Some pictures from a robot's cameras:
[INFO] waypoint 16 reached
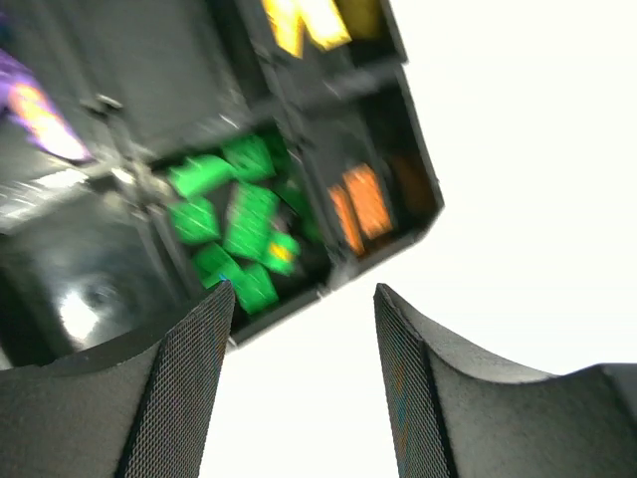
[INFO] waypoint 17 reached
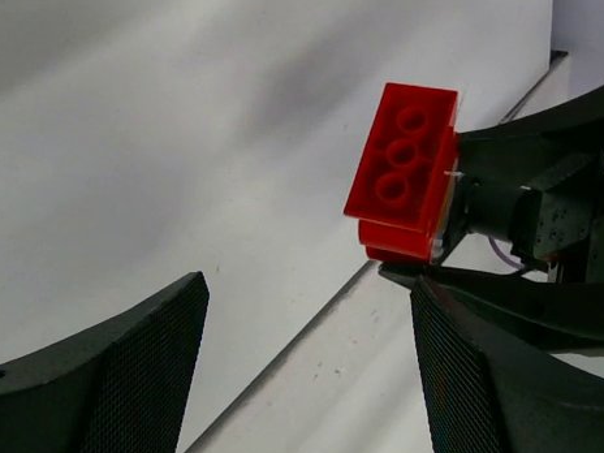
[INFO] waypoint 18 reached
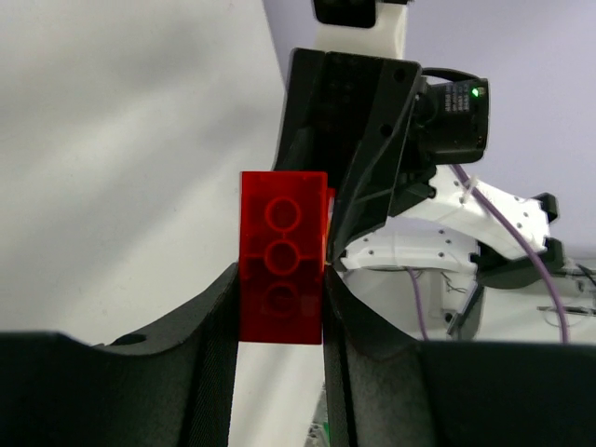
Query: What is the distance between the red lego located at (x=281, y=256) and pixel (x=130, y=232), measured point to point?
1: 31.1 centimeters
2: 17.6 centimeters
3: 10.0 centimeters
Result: 1
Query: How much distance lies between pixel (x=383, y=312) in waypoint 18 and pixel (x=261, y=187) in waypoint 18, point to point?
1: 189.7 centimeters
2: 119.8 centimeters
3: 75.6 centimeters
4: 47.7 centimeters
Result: 2
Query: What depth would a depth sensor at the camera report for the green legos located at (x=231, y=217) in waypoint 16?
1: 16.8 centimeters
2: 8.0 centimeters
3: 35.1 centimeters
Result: 3
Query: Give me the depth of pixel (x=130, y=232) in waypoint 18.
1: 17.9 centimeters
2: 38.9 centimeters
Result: 2
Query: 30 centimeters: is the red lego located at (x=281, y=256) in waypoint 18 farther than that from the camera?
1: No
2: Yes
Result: 1
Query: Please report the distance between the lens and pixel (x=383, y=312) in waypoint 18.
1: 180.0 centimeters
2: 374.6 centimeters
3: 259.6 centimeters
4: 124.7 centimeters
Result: 4
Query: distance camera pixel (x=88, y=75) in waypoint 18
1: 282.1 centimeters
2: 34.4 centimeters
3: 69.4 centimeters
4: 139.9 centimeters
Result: 2
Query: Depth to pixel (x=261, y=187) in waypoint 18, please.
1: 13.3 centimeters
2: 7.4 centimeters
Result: 1
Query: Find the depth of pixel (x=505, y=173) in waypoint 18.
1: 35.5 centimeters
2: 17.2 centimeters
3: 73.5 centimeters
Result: 3
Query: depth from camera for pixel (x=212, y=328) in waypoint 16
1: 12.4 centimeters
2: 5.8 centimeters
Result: 1
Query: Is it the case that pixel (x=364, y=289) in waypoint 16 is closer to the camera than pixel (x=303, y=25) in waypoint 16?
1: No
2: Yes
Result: 1
